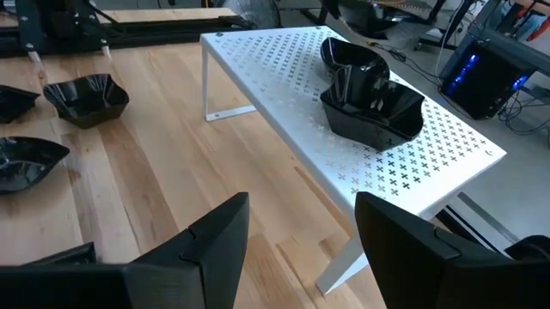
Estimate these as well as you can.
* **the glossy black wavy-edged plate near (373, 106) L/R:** right
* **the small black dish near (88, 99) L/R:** left
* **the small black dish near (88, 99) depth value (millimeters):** 410
